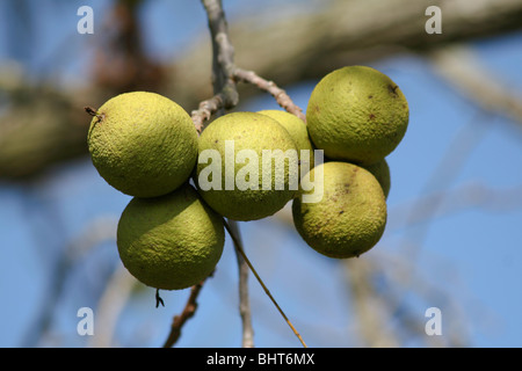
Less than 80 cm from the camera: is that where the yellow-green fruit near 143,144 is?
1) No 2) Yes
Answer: 2
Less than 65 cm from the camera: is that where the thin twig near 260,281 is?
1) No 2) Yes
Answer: 2
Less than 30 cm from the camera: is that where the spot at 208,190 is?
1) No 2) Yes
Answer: 1
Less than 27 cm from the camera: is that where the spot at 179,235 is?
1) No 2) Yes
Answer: 1
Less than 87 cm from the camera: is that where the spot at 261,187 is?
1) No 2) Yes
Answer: 2
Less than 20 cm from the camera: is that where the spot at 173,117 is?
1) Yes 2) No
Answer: 2
